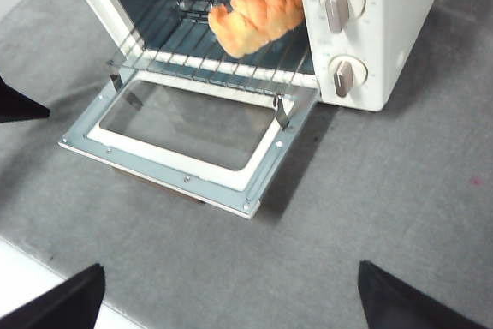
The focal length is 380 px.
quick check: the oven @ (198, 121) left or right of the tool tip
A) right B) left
B) left
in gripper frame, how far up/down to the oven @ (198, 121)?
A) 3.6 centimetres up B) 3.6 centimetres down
B) 3.6 centimetres down
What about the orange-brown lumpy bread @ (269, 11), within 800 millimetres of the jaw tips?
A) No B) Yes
B) Yes
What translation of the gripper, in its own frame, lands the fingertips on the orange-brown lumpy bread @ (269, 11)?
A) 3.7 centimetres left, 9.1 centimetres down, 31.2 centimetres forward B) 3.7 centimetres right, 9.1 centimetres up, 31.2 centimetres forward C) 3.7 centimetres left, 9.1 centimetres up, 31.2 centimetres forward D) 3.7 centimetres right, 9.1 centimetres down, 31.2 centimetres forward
B) 3.7 centimetres right, 9.1 centimetres up, 31.2 centimetres forward
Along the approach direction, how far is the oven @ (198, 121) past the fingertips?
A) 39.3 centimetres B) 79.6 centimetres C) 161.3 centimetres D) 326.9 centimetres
A) 39.3 centimetres
